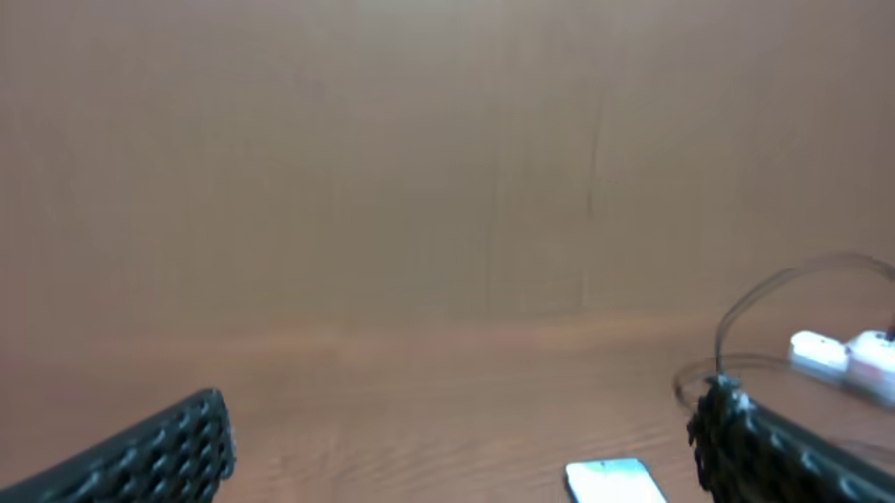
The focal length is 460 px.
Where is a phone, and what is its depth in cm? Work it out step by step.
Position in the image: (610, 481)
Opposite edges: (567, 480), (653, 480)
Size in the image = 653 - 567 = 86 px
Actual size ~ 7.6 cm
Distance = focal length * actual size / size in the image = 460 * 7.6 / 86 = 40.7 cm
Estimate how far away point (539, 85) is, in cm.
59.7
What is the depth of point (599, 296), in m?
0.709
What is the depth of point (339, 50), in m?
0.549
